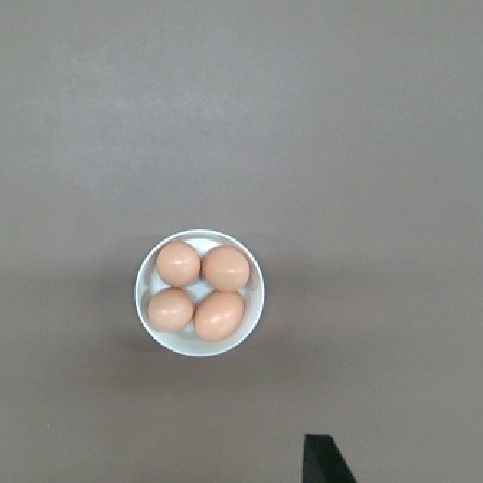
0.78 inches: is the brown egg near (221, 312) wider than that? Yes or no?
Yes
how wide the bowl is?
About 4.8 inches, judging by the image.
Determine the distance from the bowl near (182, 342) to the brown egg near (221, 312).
Somewhere around 1.9 inches.
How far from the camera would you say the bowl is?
The depth is 20.9 inches.
